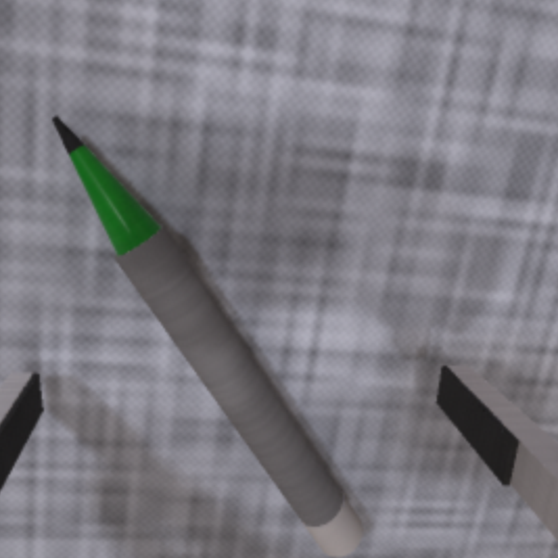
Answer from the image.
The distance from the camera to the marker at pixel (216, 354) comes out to 12 centimeters.
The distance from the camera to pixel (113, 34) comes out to 10 centimeters.
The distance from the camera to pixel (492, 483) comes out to 17 centimeters.
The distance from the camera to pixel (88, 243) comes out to 12 centimeters.
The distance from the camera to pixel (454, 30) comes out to 13 centimeters.
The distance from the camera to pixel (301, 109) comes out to 12 centimeters.
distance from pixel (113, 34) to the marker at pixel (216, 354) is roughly 8 centimeters
